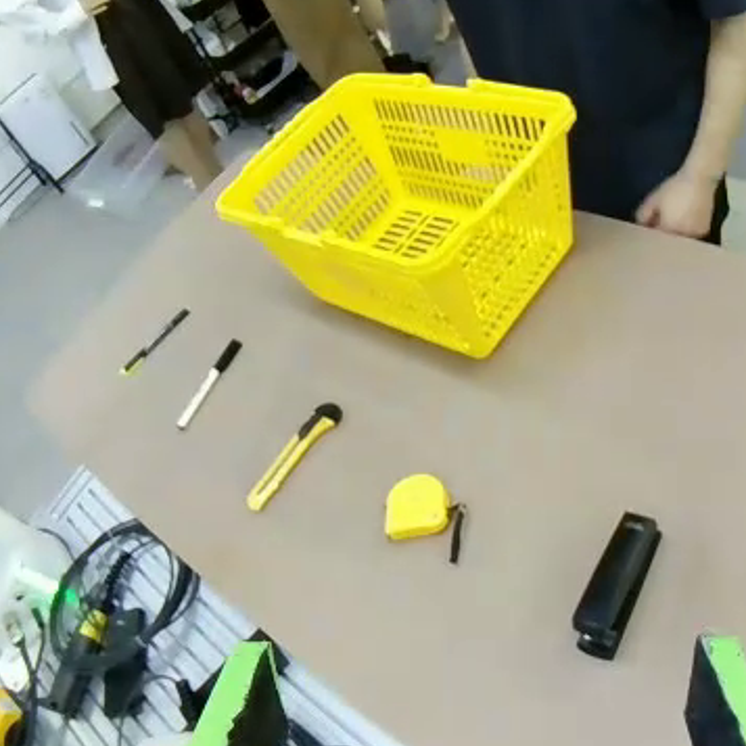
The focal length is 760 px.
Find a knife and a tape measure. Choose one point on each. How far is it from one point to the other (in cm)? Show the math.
Knife: at (293, 456), depth: about 80.5 cm
Tape measure: at (421, 508), depth: about 70.1 cm
Offset across the image: about 15.3 cm
Depth offset = 80.5 - 70.1 = 10.4 cm
Total distance = sqrt(offset across the image^2 + depth offset^2) = sqrt(15.3^2 + 10.4^2) = 18.5 cm
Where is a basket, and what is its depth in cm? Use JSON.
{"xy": [508, 270], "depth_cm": 74.3}
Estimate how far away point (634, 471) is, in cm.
67.9
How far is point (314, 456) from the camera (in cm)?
80.6
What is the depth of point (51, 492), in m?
2.328
